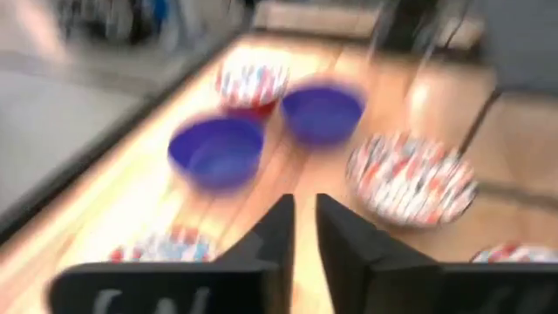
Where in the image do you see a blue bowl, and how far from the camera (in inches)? column 216, row 153, 15 inches
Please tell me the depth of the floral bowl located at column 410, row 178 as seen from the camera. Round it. Estimated at 13 inches.
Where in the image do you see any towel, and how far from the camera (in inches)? No towel in view, so I can't say.
